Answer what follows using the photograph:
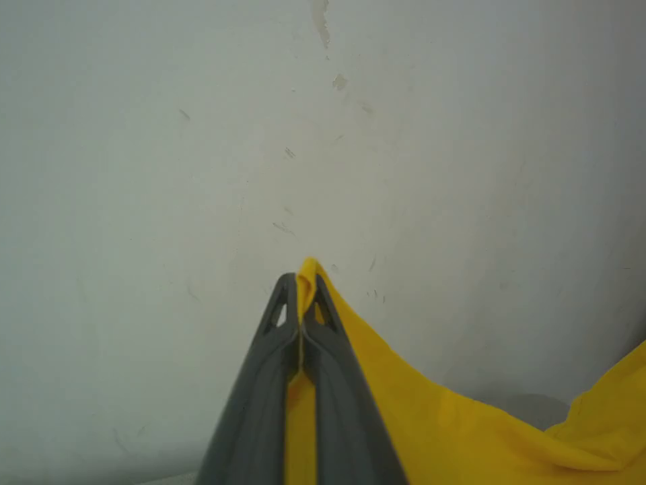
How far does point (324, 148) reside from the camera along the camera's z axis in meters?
0.402

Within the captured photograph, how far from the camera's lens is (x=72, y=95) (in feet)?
0.997

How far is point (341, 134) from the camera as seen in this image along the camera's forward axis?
401 mm

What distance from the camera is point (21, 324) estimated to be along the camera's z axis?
374 mm

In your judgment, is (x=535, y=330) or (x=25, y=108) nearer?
(x=25, y=108)

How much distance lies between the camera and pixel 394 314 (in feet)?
1.776

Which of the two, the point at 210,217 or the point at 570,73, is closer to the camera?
the point at 210,217

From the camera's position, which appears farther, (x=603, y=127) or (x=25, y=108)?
(x=603, y=127)

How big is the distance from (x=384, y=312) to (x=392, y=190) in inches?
7.77

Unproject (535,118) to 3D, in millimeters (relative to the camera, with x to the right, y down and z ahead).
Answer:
(305, -177, 476)

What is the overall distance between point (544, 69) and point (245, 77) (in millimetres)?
404

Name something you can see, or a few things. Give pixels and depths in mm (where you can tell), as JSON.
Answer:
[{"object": "pale wall", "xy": [151, 168], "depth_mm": 353}, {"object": "garment", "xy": [421, 418]}]

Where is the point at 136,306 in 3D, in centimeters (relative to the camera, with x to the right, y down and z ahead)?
(-23.3, 8.0, 40.9)

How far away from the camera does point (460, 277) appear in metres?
0.554

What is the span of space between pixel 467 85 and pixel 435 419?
1.369ft

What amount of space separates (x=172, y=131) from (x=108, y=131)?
0.204ft

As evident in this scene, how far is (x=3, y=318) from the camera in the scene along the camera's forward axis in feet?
1.198

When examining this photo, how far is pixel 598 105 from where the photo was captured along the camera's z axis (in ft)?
1.639
